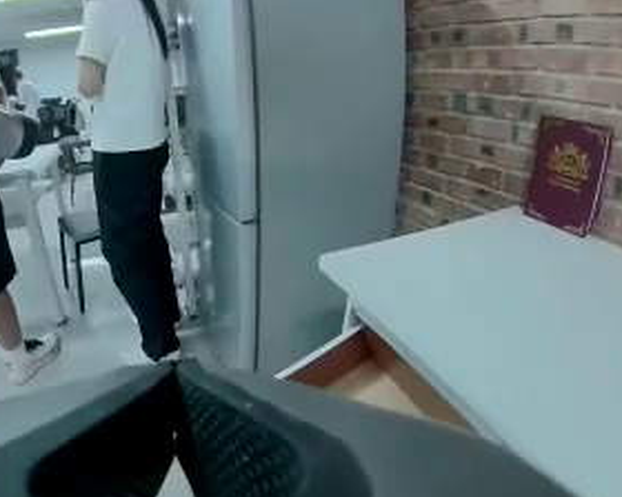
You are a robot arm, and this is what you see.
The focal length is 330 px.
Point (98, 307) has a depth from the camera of 139.9 centimetres.
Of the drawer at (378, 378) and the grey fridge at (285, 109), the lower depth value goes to the drawer.
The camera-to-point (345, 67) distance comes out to 81.5 centimetres.
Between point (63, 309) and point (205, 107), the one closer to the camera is point (205, 107).
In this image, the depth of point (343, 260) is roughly 57.9 centimetres.
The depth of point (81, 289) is 130.0 centimetres.
